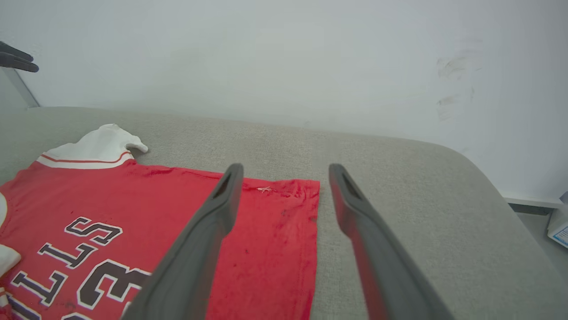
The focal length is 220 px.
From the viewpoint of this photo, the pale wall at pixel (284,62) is 56.3 centimetres away.
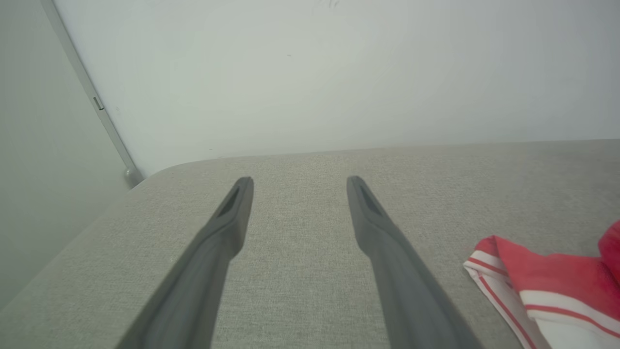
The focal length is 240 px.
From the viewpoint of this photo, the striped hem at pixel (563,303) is 14.4 centimetres away.
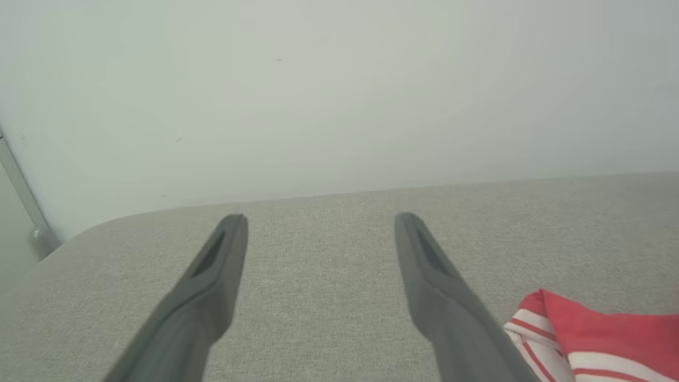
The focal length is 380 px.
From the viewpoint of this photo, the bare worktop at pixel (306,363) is 25.4 centimetres away.
